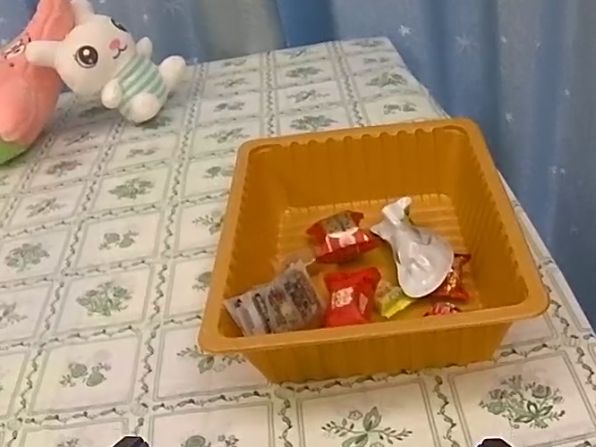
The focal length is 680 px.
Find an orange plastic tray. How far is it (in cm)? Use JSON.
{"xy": [292, 181], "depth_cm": 60.8}
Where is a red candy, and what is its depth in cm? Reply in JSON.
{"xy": [351, 290], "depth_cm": 47.3}
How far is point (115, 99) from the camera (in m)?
0.787
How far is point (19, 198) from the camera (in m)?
0.719
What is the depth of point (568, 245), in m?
1.183
